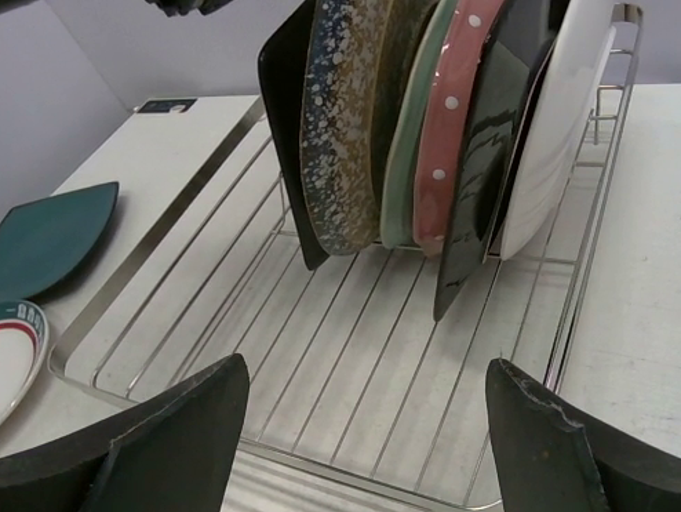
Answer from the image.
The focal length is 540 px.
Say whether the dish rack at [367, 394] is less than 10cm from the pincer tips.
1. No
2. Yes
1. No
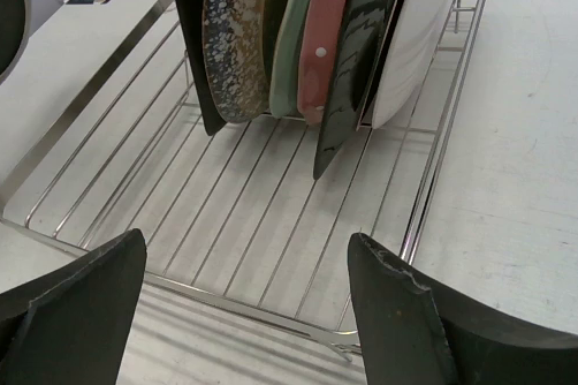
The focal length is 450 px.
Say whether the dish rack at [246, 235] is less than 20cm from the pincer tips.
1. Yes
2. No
2. No
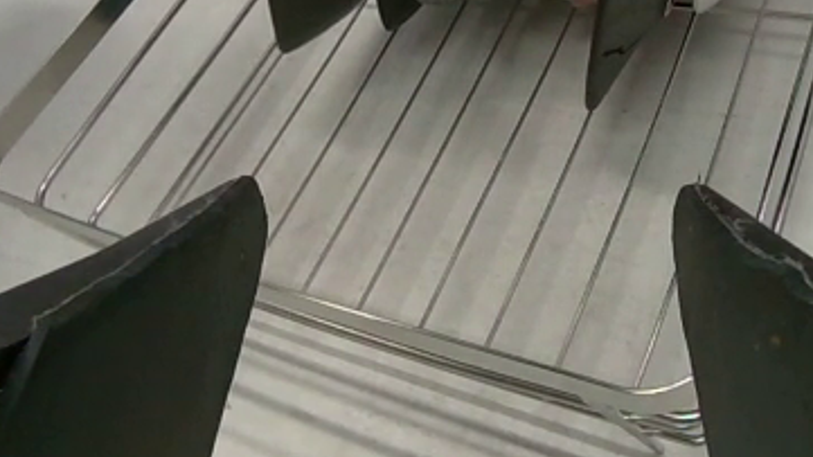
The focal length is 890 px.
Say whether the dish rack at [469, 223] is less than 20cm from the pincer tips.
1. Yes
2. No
2. No
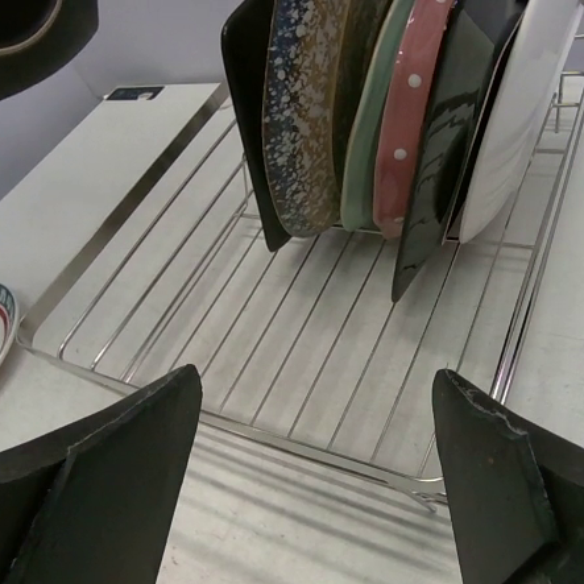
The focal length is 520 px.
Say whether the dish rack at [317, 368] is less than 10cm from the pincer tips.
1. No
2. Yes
1. No
